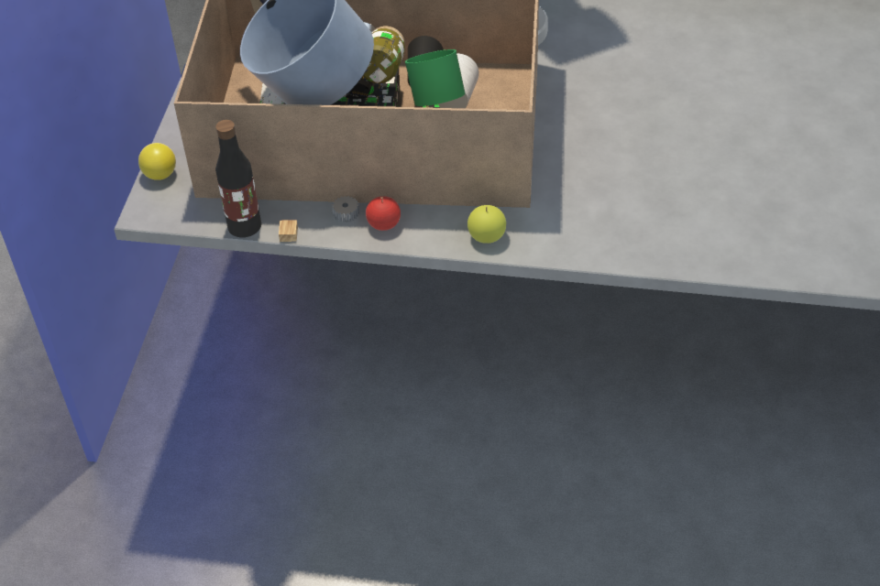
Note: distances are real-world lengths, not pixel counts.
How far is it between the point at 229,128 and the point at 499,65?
26.06 inches

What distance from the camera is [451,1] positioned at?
2.64 meters

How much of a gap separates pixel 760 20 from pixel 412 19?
2.314 feet

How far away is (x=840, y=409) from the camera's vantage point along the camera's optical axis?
3061 mm

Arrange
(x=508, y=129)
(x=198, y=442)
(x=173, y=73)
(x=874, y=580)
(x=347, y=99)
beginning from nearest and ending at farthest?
(x=508, y=129) < (x=347, y=99) < (x=874, y=580) < (x=198, y=442) < (x=173, y=73)

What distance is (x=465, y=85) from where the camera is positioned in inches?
98.11

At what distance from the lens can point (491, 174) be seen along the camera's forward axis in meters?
2.42

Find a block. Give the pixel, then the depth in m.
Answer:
(288, 231), 2.431 m

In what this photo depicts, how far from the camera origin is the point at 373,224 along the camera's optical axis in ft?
7.95

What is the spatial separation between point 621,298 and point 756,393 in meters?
0.40

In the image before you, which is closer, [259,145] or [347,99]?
[259,145]

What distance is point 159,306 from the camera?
10.940ft

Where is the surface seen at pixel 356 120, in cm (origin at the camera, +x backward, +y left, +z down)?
(-235.5, 14.0, -28.9)

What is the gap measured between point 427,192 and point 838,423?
1145 mm

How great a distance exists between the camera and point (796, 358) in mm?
3161

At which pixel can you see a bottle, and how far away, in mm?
(236, 184), 2357 mm

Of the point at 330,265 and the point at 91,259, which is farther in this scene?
the point at 330,265

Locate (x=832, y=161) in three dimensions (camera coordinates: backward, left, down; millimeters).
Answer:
(-2527, -706, -236)

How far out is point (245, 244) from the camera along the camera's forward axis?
2.45 metres
